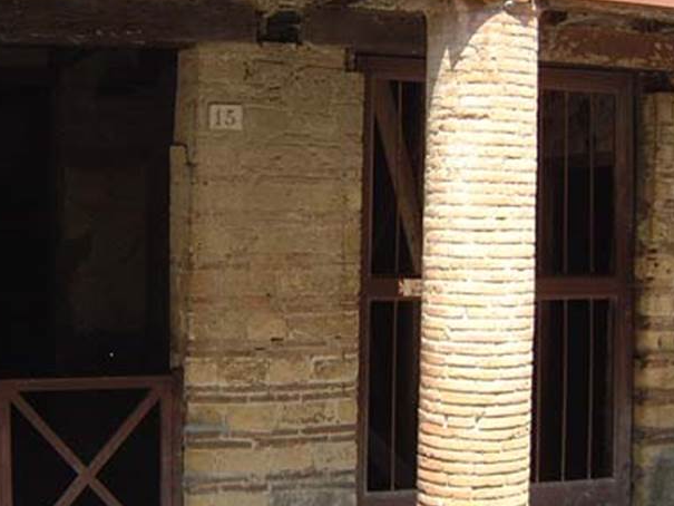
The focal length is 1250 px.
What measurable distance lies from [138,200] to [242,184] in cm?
342

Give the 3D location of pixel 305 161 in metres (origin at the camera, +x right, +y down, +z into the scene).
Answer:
(-0.18, -0.53, 7.23)

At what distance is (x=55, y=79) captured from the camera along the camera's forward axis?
10.9m

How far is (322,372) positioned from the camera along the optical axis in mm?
7298

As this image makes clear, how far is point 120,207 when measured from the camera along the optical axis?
10299 mm

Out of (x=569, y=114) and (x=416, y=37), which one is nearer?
(x=416, y=37)

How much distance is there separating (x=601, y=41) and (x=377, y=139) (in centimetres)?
149

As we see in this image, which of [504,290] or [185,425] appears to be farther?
[185,425]

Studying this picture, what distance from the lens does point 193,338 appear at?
7.03 metres

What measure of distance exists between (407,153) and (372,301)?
940 millimetres

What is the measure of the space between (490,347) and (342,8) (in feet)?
7.97

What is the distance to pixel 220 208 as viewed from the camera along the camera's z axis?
705 cm

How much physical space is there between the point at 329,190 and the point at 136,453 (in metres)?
3.25

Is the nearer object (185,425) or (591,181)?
(185,425)

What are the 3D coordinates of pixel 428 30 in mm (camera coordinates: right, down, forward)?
(410, -997, 5601)

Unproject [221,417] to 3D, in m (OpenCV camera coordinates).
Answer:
(-0.66, 0.93, 7.10)

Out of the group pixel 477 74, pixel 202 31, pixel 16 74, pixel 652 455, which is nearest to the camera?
pixel 477 74

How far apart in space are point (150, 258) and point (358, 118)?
3264mm

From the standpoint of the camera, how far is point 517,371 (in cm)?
552

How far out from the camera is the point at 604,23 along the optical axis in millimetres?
7511

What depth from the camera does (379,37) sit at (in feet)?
23.1

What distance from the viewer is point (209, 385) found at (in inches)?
278

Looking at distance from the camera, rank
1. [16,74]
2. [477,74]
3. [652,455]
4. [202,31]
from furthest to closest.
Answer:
[16,74] → [652,455] → [202,31] → [477,74]
